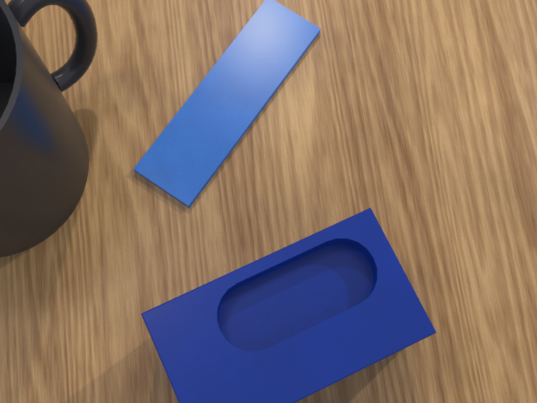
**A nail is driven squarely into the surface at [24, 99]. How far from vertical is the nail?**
90 degrees.

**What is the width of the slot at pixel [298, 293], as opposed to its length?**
2.8 cm.

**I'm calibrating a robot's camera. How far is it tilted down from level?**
74 degrees.

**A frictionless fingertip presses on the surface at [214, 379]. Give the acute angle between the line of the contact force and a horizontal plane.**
90 degrees.

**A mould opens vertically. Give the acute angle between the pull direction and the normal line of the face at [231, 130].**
0 degrees.

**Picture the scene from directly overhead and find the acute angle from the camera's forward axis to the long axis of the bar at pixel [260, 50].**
33 degrees.

